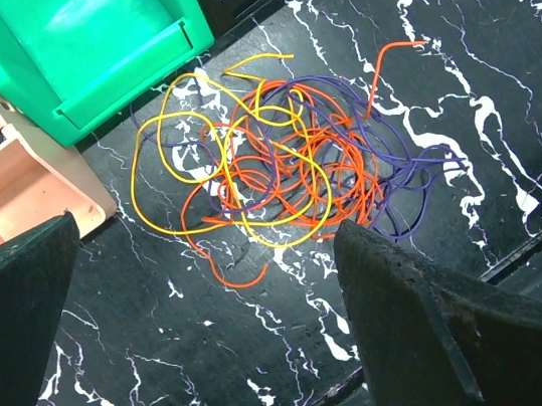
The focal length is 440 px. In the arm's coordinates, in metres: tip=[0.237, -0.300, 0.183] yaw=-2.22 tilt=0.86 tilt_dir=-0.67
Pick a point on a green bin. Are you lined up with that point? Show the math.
Green bin: pixel (52, 5)
Going straight down, the gripper lands at: (198, 188)
Offset right in the image ≈ -0.104 m
Offset up in the image ≈ 0.128 m
Image right, in the arm's axes = (cos(yaw), sin(yaw)) = (cos(-2.22), sin(-2.22)) = (-0.605, -0.797)
Image up, in the arm's axes = (-sin(yaw), cos(yaw)) = (0.797, -0.605)
Move = offset right × image right + offset up × image up = -0.104 × (-0.605, -0.797) + 0.128 × (0.797, -0.605) = (0.165, 0.005) m
Goal = tip + move = (0.237, -0.300) + (0.165, 0.005) = (0.402, -0.295) m
Distance to move = √(0.165² + 0.005²) = 0.165 m
Lined up (within 0.02 m)? 0.165 ≥ 0.02, so no
